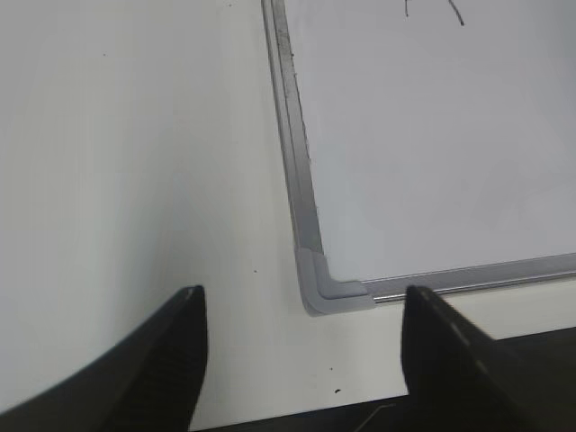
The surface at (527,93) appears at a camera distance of 35 centimetres.
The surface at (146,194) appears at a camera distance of 34 centimetres.
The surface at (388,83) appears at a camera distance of 36 centimetres.
